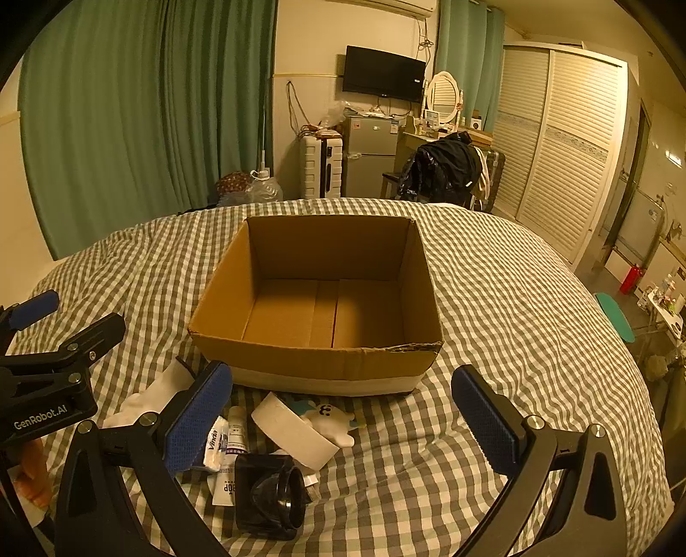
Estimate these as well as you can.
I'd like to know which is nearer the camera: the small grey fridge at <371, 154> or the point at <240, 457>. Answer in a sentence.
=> Of the point at <240, 457> and the small grey fridge at <371, 154>, the one nearer the lens is the point at <240, 457>.
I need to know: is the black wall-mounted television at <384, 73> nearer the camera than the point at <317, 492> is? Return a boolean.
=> False
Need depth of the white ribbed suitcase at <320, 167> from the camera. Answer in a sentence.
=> Seen from the camera, the white ribbed suitcase at <320, 167> lies at a depth of 176.9 centimetres.
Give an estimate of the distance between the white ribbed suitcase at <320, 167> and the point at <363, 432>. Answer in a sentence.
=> The actual distance between the white ribbed suitcase at <320, 167> and the point at <363, 432> is close to 184.5 centimetres.
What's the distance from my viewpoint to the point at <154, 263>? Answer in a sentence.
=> The point at <154, 263> is at a depth of 37.5 centimetres.
